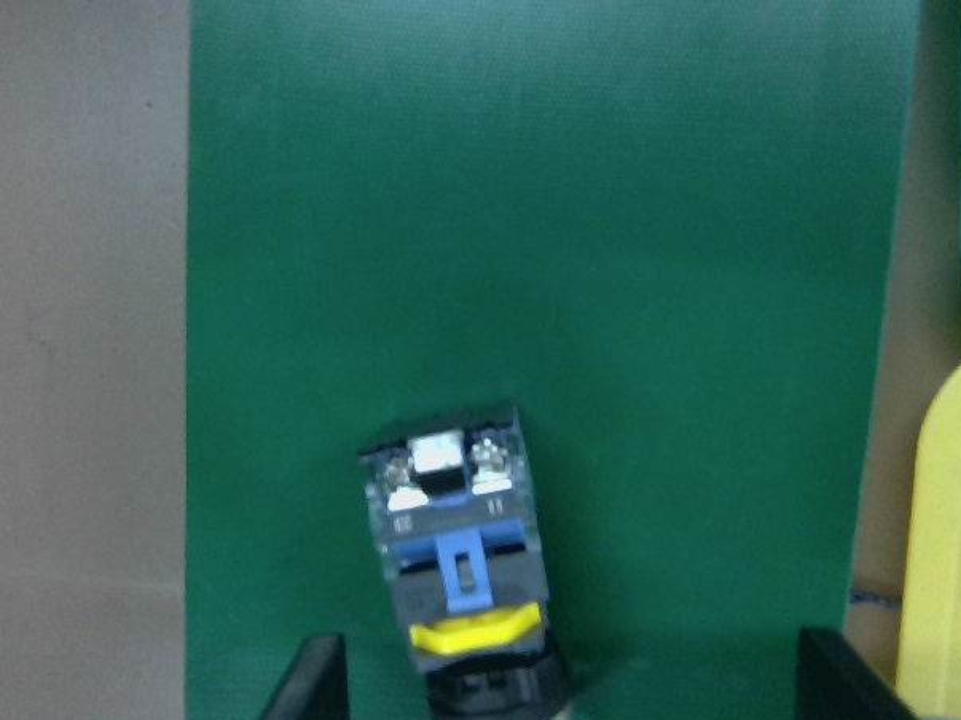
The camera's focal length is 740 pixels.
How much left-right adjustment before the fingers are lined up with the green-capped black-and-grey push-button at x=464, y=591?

left: 21 mm

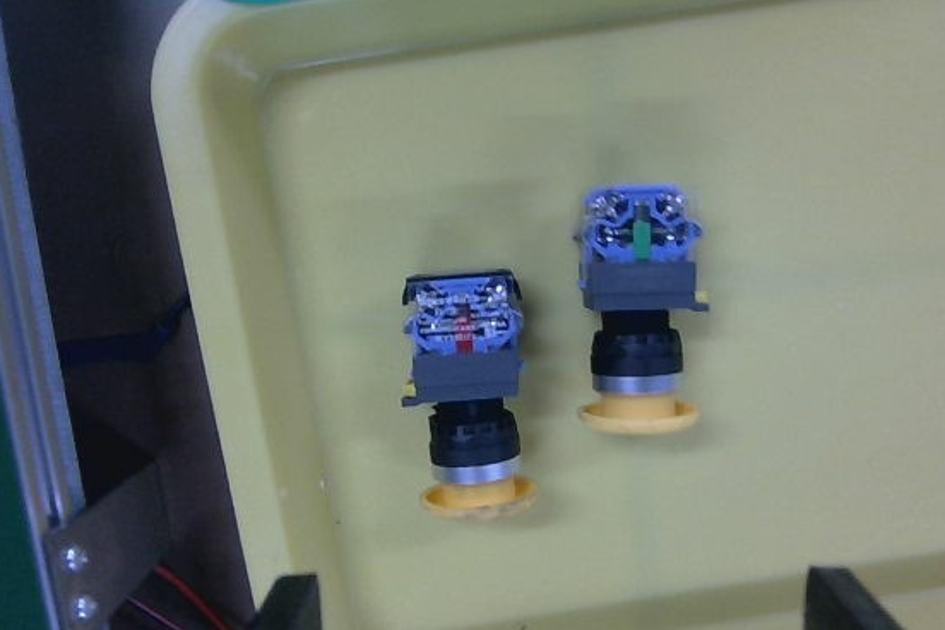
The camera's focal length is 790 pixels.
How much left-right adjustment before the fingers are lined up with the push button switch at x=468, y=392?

left: 22 mm

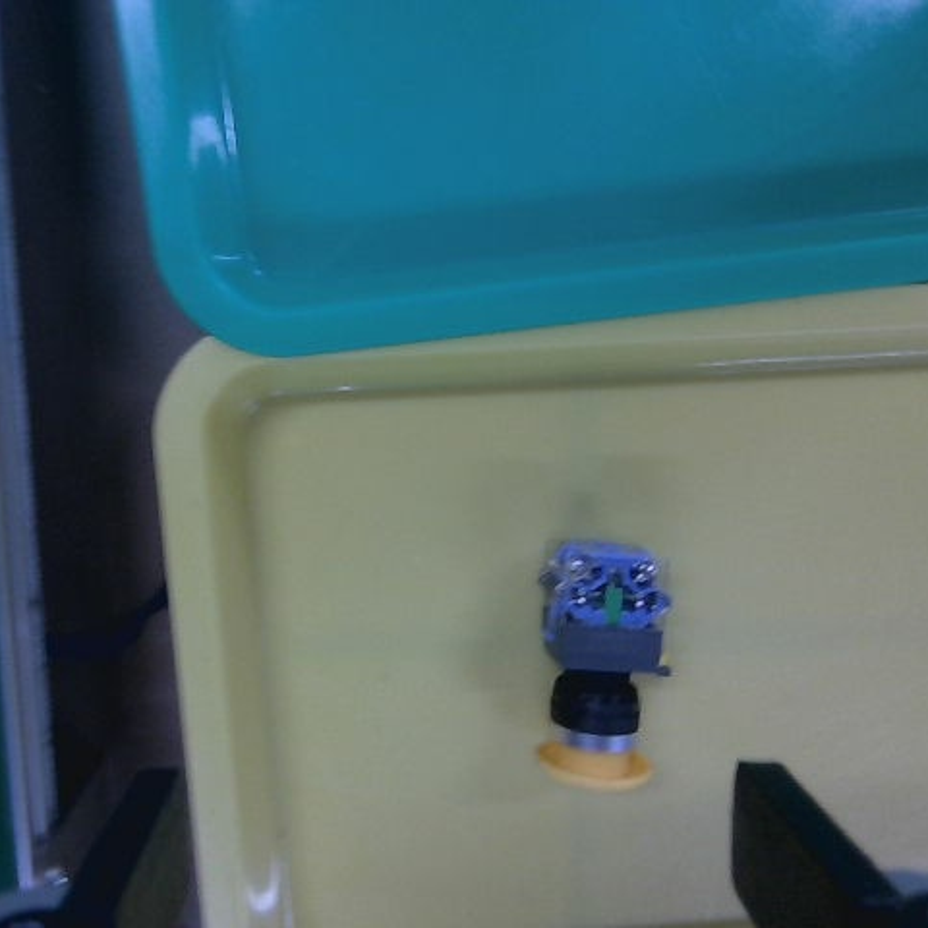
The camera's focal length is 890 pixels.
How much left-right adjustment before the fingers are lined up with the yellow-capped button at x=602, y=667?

right: 53 mm

